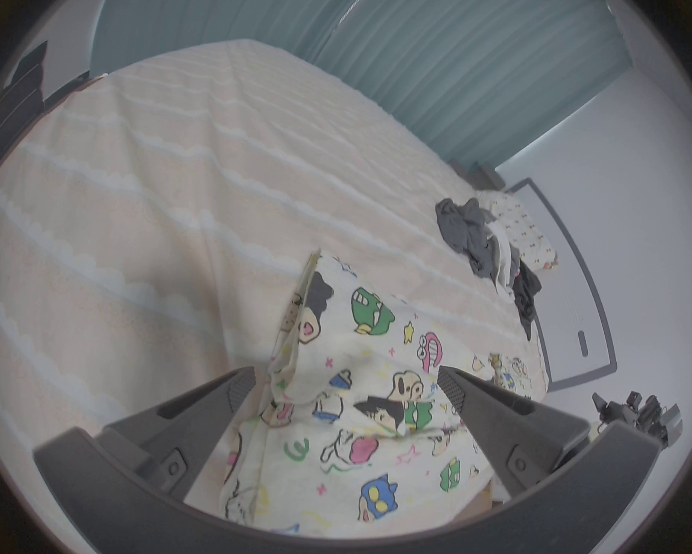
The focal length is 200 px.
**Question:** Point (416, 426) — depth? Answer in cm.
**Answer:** It's 15.0 cm away.

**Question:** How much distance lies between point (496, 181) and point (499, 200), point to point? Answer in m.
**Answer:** The distance is about 0.428 m.

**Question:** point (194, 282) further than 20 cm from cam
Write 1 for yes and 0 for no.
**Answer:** 0

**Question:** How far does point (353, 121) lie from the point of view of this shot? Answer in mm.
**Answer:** Close to 445 mm.

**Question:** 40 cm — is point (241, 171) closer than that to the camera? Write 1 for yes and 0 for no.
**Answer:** 1

